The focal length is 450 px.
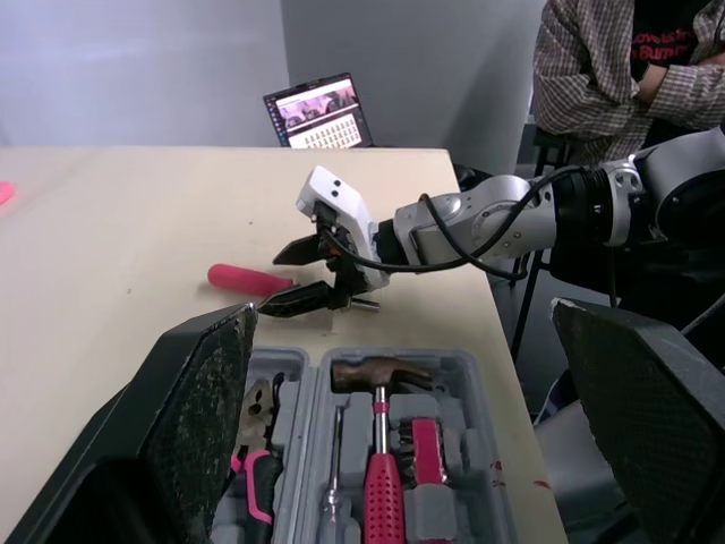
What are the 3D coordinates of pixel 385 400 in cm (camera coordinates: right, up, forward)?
(1.4, -8.8, 30.6)

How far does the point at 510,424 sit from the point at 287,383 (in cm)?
16.0

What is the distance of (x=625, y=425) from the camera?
0.07 m

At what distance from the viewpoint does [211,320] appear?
0.280ft

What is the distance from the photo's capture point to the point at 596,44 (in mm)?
879

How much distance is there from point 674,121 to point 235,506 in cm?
107.9

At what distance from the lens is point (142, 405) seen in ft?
0.20

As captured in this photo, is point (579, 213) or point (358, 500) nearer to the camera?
point (358, 500)

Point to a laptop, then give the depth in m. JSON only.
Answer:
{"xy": [317, 115], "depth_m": 1.054}

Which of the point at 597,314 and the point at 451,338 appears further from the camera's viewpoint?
the point at 451,338

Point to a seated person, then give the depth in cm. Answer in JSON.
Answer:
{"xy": [633, 67], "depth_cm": 91.9}

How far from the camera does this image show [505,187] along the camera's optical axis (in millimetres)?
329

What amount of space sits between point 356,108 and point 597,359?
114.6cm

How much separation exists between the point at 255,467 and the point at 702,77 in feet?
3.51

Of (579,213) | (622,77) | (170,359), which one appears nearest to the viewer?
(170,359)

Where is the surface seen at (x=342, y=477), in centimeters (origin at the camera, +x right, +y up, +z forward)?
(-1.4, -12.3, 26.5)

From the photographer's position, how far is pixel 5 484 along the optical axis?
11.62 inches

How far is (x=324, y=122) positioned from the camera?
1071 millimetres

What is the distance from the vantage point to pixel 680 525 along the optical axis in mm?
63
